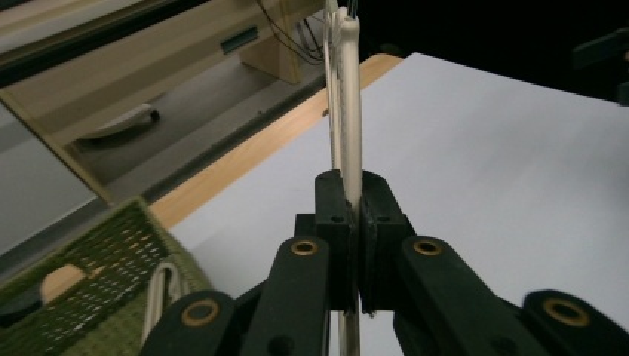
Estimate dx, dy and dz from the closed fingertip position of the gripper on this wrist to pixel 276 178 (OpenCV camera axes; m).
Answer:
(-0.070, -0.007, 0.398)

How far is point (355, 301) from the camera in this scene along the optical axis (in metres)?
0.087

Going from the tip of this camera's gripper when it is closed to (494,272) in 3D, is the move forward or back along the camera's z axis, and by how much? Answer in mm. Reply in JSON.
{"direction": "forward", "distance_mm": 243}

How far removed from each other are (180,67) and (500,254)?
1.443 metres

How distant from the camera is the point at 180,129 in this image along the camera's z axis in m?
1.755

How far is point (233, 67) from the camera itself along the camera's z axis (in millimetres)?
2173

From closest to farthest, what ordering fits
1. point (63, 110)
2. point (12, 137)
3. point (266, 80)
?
1. point (12, 137)
2. point (63, 110)
3. point (266, 80)

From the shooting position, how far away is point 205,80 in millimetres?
2103

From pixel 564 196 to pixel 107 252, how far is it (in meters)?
0.553

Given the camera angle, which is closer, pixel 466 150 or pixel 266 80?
pixel 466 150

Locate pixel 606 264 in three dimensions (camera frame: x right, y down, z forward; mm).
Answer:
(312, 93, 342)

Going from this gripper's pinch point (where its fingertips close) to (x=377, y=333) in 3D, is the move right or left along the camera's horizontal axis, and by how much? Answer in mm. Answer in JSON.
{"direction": "right", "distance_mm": 55}

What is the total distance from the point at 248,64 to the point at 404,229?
226.6 cm

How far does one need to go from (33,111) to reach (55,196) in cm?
33.8

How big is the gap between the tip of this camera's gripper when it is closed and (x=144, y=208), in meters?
0.296

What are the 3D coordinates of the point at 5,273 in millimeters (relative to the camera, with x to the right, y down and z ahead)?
(-1211, 373, 1252)

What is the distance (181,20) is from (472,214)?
138.5cm

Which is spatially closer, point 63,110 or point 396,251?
point 396,251

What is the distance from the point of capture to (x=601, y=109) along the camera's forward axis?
0.500 metres

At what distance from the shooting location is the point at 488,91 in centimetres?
58.0

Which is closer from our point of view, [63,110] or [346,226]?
[346,226]

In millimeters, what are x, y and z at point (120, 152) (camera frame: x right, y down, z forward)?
(-1031, -139, 1699)

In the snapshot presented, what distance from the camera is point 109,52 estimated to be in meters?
1.208

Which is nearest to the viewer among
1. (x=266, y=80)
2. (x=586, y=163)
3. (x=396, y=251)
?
(x=396, y=251)

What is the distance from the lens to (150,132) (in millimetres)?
1780

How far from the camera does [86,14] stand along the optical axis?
1078 millimetres

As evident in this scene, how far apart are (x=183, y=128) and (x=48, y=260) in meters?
1.557
